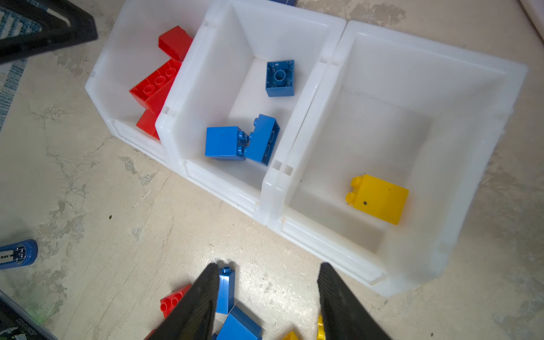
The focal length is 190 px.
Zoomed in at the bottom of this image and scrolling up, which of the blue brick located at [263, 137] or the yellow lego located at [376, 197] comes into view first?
the yellow lego
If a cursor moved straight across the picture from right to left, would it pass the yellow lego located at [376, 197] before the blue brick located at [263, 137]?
yes
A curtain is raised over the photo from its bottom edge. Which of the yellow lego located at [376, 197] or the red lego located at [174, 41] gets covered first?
the yellow lego
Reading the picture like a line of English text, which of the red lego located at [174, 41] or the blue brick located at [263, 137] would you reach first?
the red lego
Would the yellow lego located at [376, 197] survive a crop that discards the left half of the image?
yes
